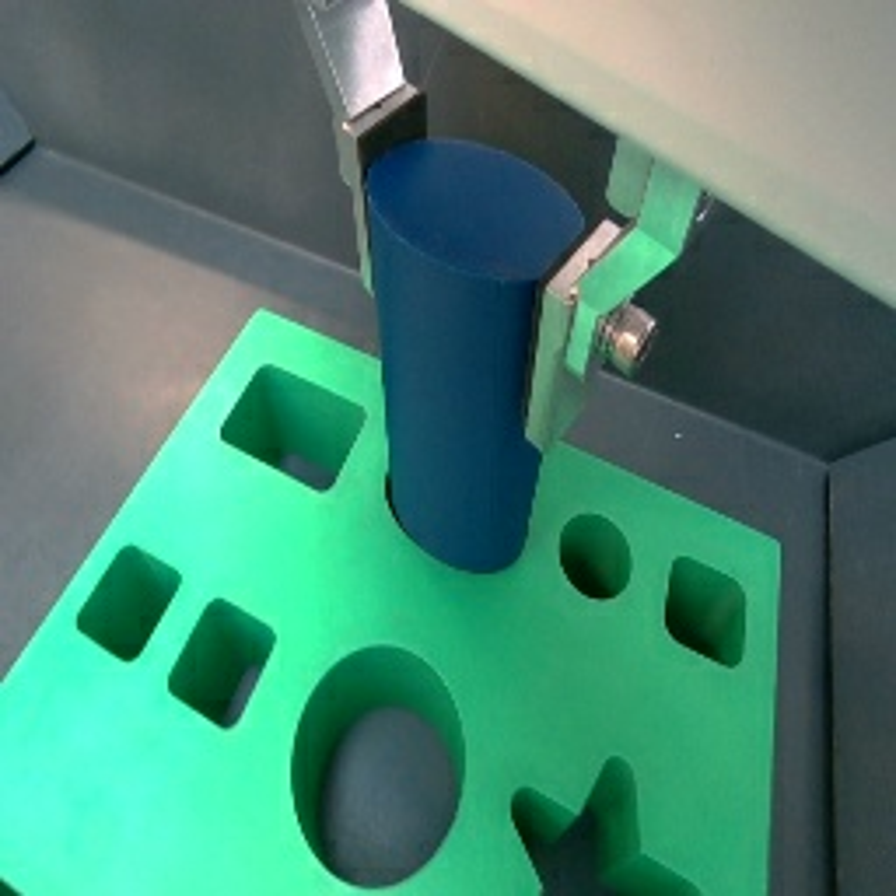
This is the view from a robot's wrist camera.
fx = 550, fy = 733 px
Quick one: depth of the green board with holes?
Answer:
Roughly 16.6cm.
